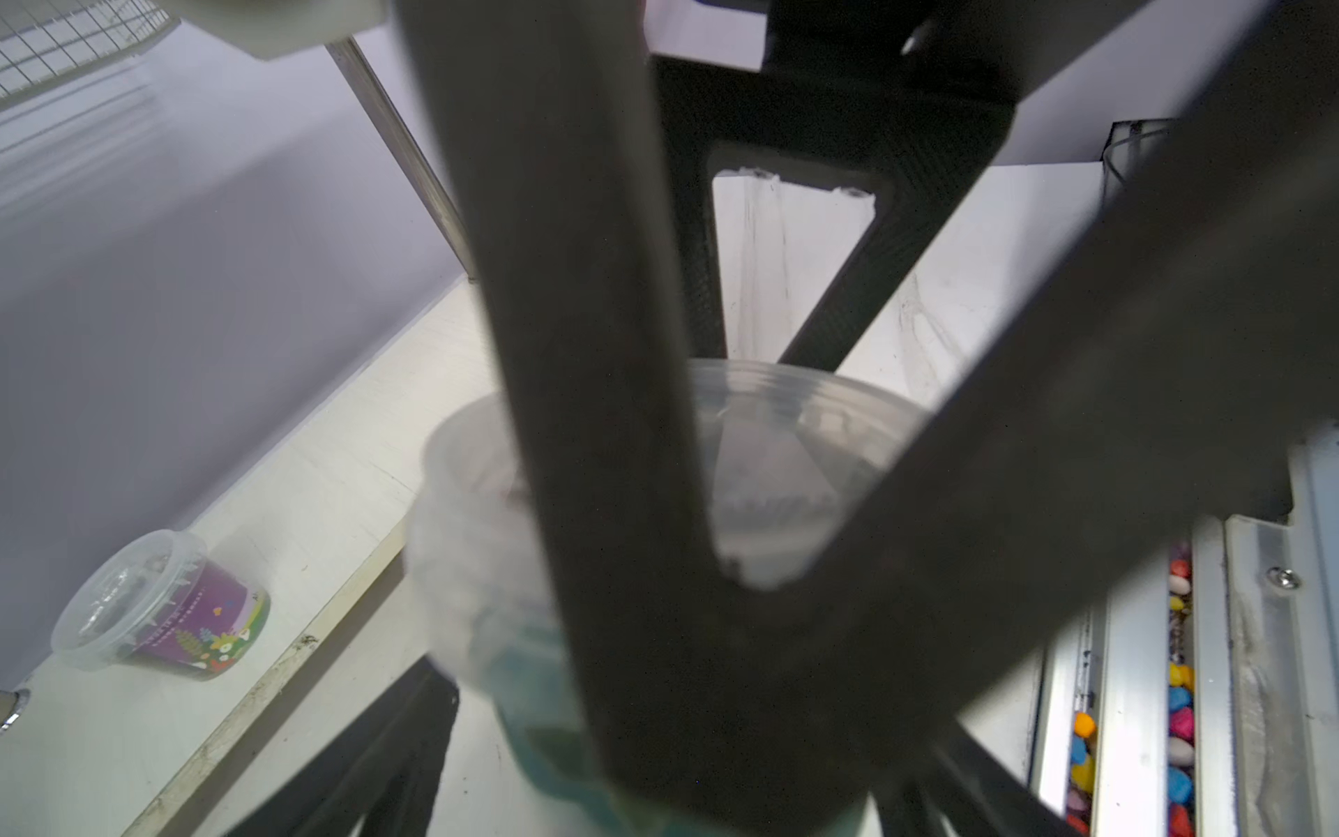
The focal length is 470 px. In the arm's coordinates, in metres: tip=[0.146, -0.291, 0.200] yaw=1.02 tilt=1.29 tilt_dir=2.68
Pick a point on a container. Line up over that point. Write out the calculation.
Container: at (160, 608)
Where the gripper would land: (756, 797)
Offset right in the picture ≈ -0.287 m
Offset up in the picture ≈ 0.077 m
Picture right, in the arm's axes = (cos(yaw), sin(yaw)) = (cos(1.02), sin(1.02)) = (0.523, 0.852)
Picture up, in the arm's axes = (-sin(yaw), cos(yaw)) = (-0.852, 0.523)
Move = offset right × picture right + offset up × picture up = -0.287 × (0.523, 0.852) + 0.077 × (-0.852, 0.523) = (-0.216, -0.204) m
Goal = tip + move = (0.146, -0.291) + (-0.216, -0.204) = (-0.070, -0.495) m
Length of the move = √((-0.216)² + (-0.204)²) = 0.297 m
Lined up before the move (within 0.02 m)? 0.297 ≥ 0.02, so no
